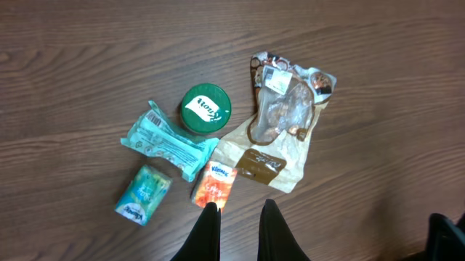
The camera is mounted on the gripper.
Q1. Does the width of the green-lidded jar seen at (205, 105) exceed 3 cm? Return a boolean.
A1. true

Q2. what is distance of the long teal packet seen at (157, 138) to the camera
I need it in cm.
A2. approximately 34.5 cm

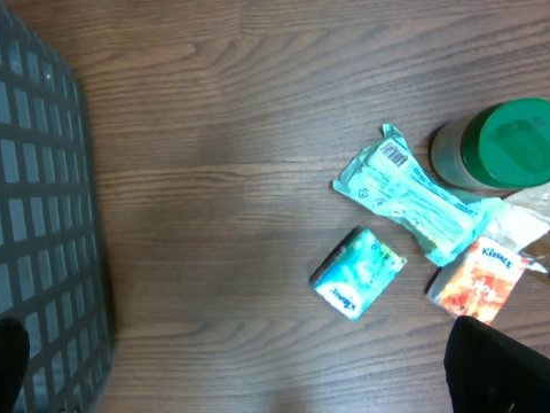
Q3. Does the width of the orange pack seen at (470, 290) exceed 3 cm? Return a boolean.
A3. true

Q4. what is distance of the green-lidded jar seen at (503, 149) to the camera
I need it in cm.
A4. approximately 26.7 cm

